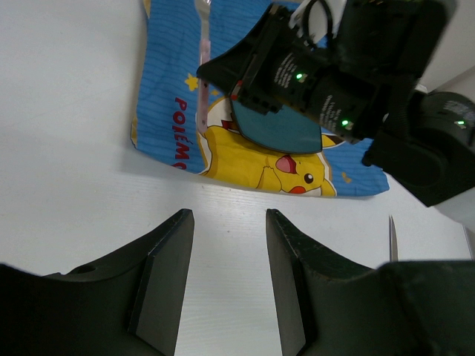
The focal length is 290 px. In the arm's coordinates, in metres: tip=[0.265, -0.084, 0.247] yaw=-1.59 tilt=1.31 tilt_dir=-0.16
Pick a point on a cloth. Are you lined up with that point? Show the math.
Cloth: pixel (167, 74)
Spot straight below the gripper: (145, 263)
Gap right in the image ≈ -0.004 m
Gap up in the image ≈ 0.261 m
Image right, in the arm's axes = (cos(yaw), sin(yaw)) = (cos(-1.59), sin(-1.59)) = (-0.019, -1.000)
Image up, in the arm's axes = (-sin(yaw), cos(yaw)) = (1.000, -0.019)
Move = gap right · image right + gap up · image up = -0.004 · (-0.019, -1.000) + 0.261 · (1.000, -0.019) = (0.261, -0.001) m
New position = tip + move = (0.265, -0.084) + (0.261, -0.001) = (0.526, -0.085) m
Distance to move = √(0.261² + (-0.001)²) = 0.261 m
Lined up (within 0.02 m)? 0.261 ≥ 0.02, so no
